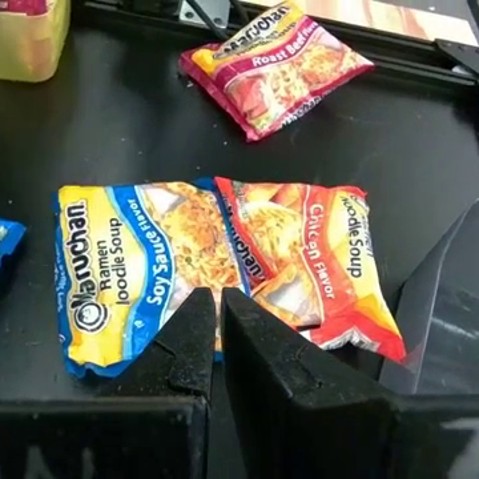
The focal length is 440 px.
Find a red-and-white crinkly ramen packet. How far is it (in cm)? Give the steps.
Position in the image: (268, 73)
Opposite edges: (217, 101), (323, 29)
Span in pixels = √((323 - 217)² + (101 - 29)²) = 128 px
True span ≈ 12.1 cm
Depth = focal length × true span / span in pixels = 440 × 12.1 / 128 = 41.6 cm
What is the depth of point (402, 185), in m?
0.378
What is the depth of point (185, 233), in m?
0.285
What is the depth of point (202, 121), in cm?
39.1
